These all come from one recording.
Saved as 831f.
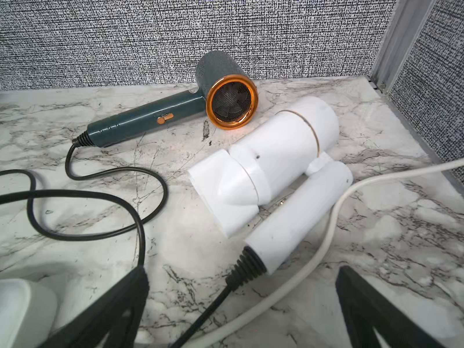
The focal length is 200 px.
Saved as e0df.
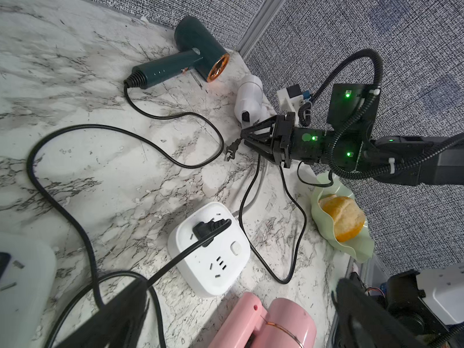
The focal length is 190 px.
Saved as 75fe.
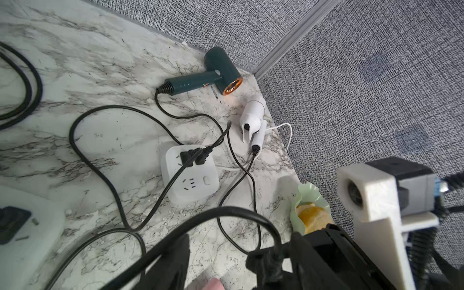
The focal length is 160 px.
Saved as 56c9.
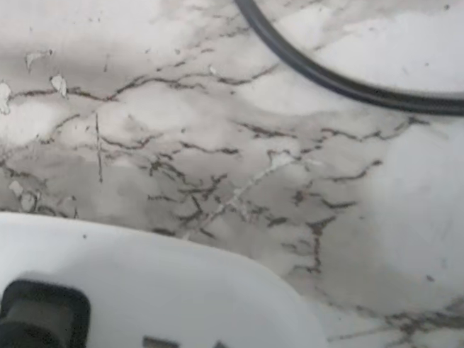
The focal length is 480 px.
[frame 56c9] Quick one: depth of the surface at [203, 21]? Close to 15.5 centimetres.
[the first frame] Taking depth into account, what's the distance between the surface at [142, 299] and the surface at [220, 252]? Roughly 9.2 centimetres in a straight line.
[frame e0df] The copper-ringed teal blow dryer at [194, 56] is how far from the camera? 40.1 centimetres from the camera.
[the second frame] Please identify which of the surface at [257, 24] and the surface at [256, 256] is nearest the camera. It looks like the surface at [256, 256] is nearer.
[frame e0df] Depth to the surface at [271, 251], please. Maybe 34.4 centimetres.
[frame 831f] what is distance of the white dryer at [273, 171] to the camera It's 16.5 centimetres away.
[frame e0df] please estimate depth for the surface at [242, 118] 42.9 centimetres or so.
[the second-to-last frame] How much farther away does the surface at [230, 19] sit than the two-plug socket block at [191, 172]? Close to 21.9 centimetres.
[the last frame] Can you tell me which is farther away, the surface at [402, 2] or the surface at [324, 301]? The surface at [402, 2] is further away.
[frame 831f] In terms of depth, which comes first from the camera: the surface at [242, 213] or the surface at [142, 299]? The surface at [142, 299].
